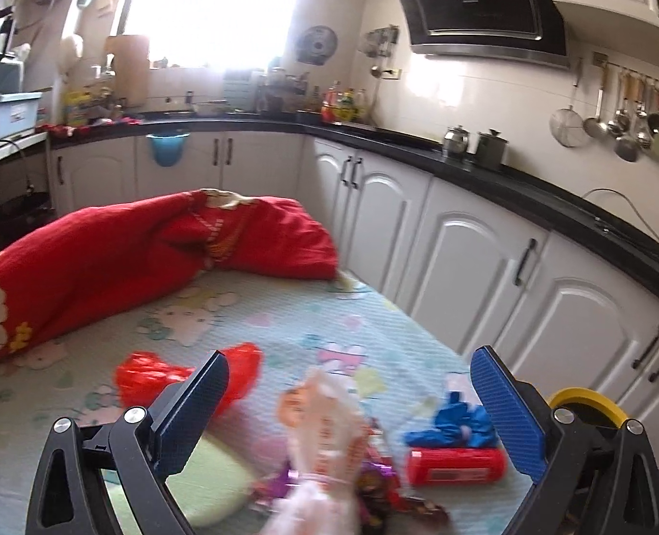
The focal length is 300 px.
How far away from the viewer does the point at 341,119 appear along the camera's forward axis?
1650 mm

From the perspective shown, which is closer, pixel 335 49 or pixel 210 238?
pixel 210 238

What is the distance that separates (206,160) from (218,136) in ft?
0.411

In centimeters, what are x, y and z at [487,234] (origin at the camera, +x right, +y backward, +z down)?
(41.9, -71.2, -9.1)

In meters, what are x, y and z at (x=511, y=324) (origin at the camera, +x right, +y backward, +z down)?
(0.483, -0.674, 0.151)

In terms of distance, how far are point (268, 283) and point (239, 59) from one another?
176.5 centimetres

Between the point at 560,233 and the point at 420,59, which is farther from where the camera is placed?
the point at 420,59

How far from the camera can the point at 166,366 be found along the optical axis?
0.719 feet

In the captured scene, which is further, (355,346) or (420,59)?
(420,59)

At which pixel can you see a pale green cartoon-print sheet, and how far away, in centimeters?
(298, 318), 37.2 centimeters

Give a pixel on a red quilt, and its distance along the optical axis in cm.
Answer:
(153, 256), 34.4 cm

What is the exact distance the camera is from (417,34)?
47.66 inches

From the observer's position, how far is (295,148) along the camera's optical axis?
56.67 inches

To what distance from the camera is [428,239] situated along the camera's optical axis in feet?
2.942

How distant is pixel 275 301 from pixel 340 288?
0.103 metres

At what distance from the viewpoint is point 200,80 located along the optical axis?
1428 millimetres

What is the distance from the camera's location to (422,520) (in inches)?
6.48

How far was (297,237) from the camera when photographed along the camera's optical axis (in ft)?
1.503

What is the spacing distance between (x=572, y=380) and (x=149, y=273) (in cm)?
89.8
